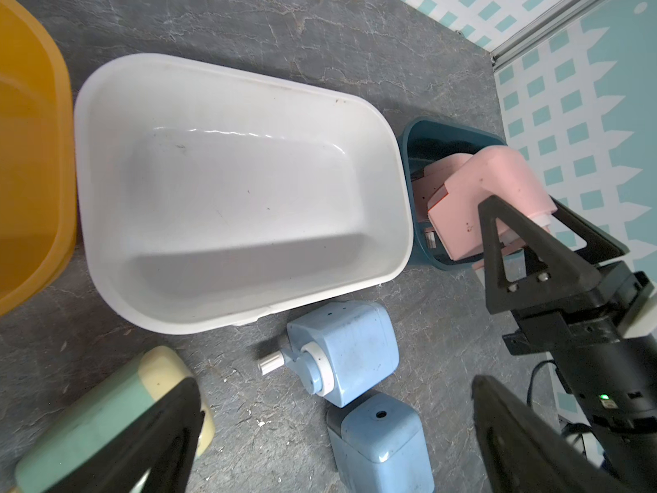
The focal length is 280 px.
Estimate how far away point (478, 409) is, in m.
0.088
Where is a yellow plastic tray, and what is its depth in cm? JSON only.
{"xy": [5, 165], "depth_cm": 17.2}
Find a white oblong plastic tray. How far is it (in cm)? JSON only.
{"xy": [246, 216], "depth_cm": 24.9}
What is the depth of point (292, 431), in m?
0.244
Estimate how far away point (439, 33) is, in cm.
47.9
